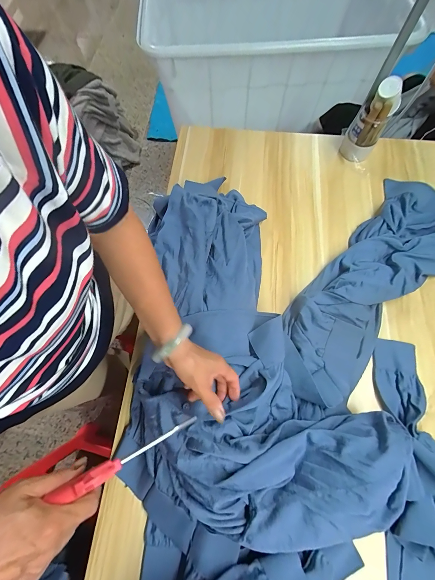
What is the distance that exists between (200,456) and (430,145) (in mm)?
994

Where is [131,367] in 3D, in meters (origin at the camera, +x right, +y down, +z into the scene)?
(-0.180, 0.162, 0.522)

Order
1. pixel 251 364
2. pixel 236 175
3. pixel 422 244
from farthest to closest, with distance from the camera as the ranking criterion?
pixel 236 175, pixel 422 244, pixel 251 364

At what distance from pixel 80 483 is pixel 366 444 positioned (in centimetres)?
39.0

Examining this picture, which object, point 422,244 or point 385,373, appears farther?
point 422,244

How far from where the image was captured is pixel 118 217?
0.332 metres

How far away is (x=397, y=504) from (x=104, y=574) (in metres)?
0.483

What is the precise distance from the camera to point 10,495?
0.233 m

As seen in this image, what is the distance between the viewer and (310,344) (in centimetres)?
49.0

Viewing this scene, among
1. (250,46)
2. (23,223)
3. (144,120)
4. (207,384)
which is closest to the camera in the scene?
(23,223)

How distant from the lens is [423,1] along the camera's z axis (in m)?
0.636

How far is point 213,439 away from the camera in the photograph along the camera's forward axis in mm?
375

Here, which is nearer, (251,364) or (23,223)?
(23,223)

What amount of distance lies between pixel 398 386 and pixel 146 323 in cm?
50.2

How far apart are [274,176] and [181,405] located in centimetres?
60.6

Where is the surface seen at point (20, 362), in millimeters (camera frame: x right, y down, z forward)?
(-192, 71, 242)

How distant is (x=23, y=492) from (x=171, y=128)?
1.834 metres

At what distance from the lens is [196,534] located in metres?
0.393

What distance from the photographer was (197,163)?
28.95 inches

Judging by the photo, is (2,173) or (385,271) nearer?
(2,173)

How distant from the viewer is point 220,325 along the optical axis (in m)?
0.426

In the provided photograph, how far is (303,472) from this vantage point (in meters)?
0.389

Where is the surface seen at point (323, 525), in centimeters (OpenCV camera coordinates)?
(14.5, 32.3, 34.0)
